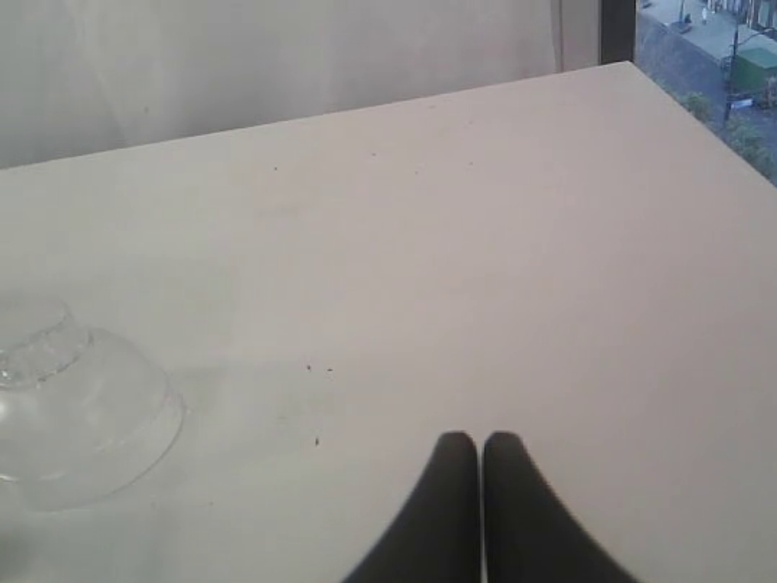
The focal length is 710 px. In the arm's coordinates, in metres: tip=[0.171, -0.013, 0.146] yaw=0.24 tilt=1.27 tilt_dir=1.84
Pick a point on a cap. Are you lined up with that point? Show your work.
Cap: pixel (72, 406)
Going straight down, the gripper lands: below the image
Gap right in the image ≈ -0.194 m
Gap up in the image ≈ 0.169 m
Image right, in the arm's axes = (cos(yaw), sin(yaw)) = (cos(0.24), sin(0.24)) = (0.971, 0.238)
Image up, in the arm's axes = (-sin(yaw), cos(yaw)) = (-0.238, 0.971)
Move = gap right · image right + gap up · image up = -0.194 · (0.971, 0.238) + 0.169 · (-0.238, 0.971) = (-0.229, 0.118) m
New position = tip + move = (0.171, -0.013) + (-0.229, 0.118) = (-0.058, 0.105) m
Distance to move = √((-0.229)² + 0.118²) = 0.258 m
Lined up (within 0.02 m)? 0.258 ≥ 0.02, so no
